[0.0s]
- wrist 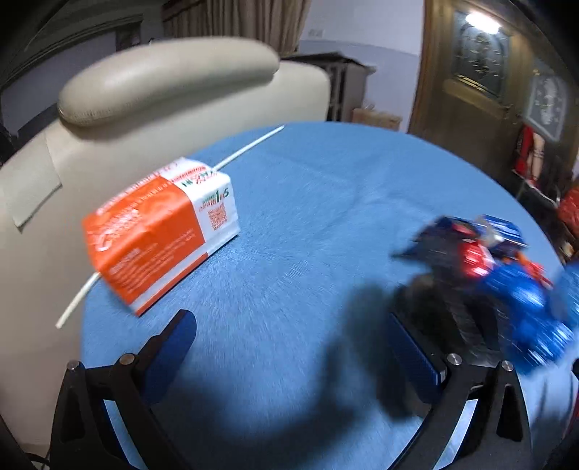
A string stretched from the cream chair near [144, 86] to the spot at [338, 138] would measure 16 inches.
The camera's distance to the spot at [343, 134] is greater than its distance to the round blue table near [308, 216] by 9 inches.
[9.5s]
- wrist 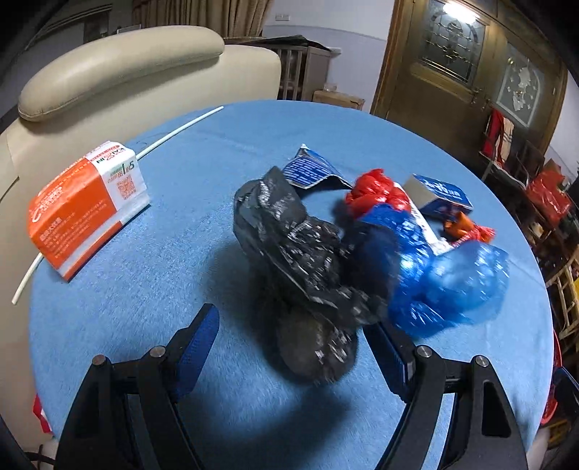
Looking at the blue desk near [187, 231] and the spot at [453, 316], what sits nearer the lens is the spot at [453, 316].
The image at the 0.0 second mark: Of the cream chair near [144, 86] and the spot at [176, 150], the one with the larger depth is the spot at [176, 150].
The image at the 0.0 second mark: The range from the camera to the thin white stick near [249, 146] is 15 inches.
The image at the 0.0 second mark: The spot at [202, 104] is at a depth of 14 inches.
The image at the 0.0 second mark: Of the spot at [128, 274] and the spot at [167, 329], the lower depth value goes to the spot at [167, 329].
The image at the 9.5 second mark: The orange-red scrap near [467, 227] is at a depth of 8 inches.
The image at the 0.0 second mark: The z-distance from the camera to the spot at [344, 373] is 5 inches.
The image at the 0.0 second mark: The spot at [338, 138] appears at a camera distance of 17 inches.
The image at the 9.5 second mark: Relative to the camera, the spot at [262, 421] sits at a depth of 4 inches.
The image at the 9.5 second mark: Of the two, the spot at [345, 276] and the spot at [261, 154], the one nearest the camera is the spot at [345, 276].
